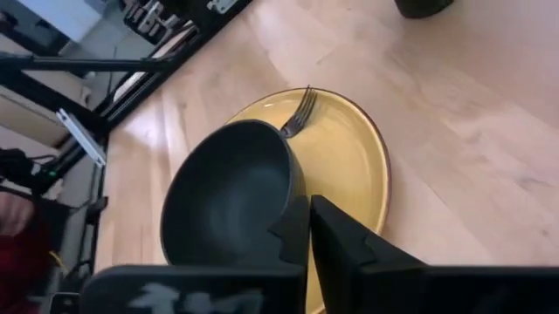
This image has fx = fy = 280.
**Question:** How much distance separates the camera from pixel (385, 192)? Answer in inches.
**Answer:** Around 9.1 inches.

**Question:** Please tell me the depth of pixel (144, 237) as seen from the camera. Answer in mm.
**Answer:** Around 410 millimeters.

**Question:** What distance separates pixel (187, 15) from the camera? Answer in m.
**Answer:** Around 0.568 meters.

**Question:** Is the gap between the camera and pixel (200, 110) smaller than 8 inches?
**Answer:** No.

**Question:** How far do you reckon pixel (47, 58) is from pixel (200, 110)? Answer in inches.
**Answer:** Around 13.4 inches.

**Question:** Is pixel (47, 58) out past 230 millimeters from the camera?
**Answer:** Yes.

